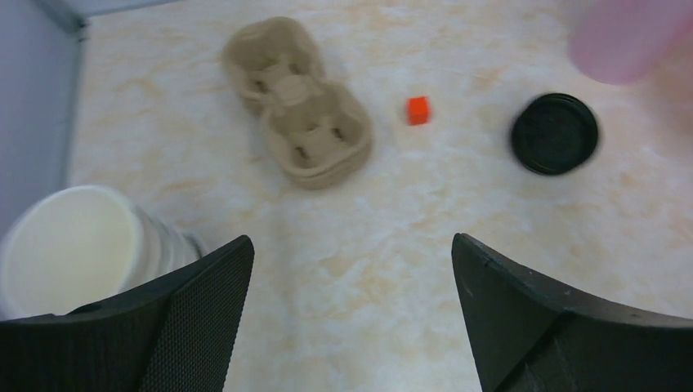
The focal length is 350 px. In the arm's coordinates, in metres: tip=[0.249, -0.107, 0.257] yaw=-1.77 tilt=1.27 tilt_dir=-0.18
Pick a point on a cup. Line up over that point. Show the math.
Cup: pixel (85, 247)
Going straight down, the gripper lands at: (363, 304)
Offset right in the image ≈ -0.183 m
Offset up in the image ≈ 0.019 m
Image right, in the arm's axes = (cos(yaw), sin(yaw)) = (cos(-1.77), sin(-1.77)) = (-0.198, -0.980)
Image up, in the arm's axes = (-sin(yaw), cos(yaw)) = (0.980, -0.198)
Move = offset right * image right + offset up * image up = -0.183 * (-0.198, -0.980) + 0.019 * (0.980, -0.198) = (0.055, 0.176) m
New position = tip + move = (0.249, -0.107) + (0.055, 0.176) = (0.304, 0.069) m
Length of the move = sqrt(0.055^2 + 0.176^2) = 0.184 m
Lined up already (within 0.02 m)? 0.184 >= 0.02, so no
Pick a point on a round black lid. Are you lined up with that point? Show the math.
Round black lid: pixel (554, 135)
Going straight down, the gripper lands at: (363, 304)
Offset right in the image ≈ 0.227 m
Offset up in the image ≈ 0.187 m
Image right, in the arm's axes = (cos(yaw), sin(yaw)) = (cos(-1.77), sin(-1.77)) = (-0.198, -0.980)
Image up, in the arm's axes = (-sin(yaw), cos(yaw)) = (0.980, -0.198)
Move = offset right * image right + offset up * image up = 0.227 * (-0.198, -0.980) + 0.187 * (0.980, -0.198) = (0.138, -0.259) m
New position = tip + move = (0.249, -0.107) + (0.138, -0.259) = (0.387, -0.366) m
Length of the move = sqrt(0.138^2 + (-0.259)^2) = 0.293 m
Lined up (within 0.02 m)? 0.293 >= 0.02, so no
